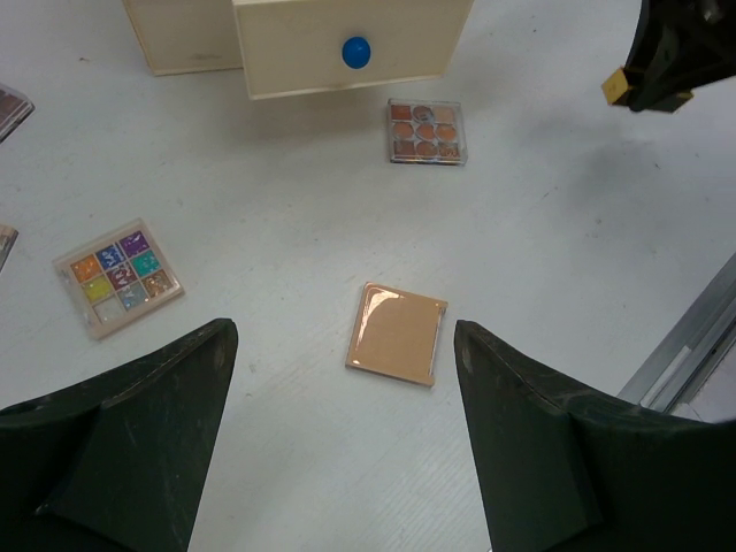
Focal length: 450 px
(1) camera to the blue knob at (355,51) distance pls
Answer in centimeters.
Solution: 29.1 cm or so.
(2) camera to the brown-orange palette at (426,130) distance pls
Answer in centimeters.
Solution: 41.9 cm or so.
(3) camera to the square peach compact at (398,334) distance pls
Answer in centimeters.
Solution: 34.5 cm or so.
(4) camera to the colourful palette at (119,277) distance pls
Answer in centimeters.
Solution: 34.0 cm or so.
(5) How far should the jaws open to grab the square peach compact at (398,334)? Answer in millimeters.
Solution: Roughly 64 mm.
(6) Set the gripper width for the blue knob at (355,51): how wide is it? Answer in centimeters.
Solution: 1.9 cm
